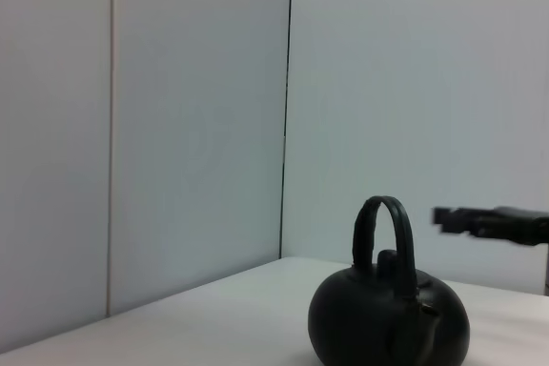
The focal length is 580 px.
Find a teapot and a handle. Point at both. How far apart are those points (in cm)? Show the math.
Teapot: at (388, 335), depth: about 44.5 cm
Handle: at (405, 246), depth: about 46.4 cm
Gap in the image plane: about 6.8 cm
Depth gap = 46.4 - 44.5 = 1.9 cm
Distance = sqrt(gap in the image plane^2 + depth gap^2) = sqrt(6.8^2 + 1.9^2) = 7.1 cm
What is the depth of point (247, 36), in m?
0.853
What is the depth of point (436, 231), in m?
0.869
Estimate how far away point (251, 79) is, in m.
0.872
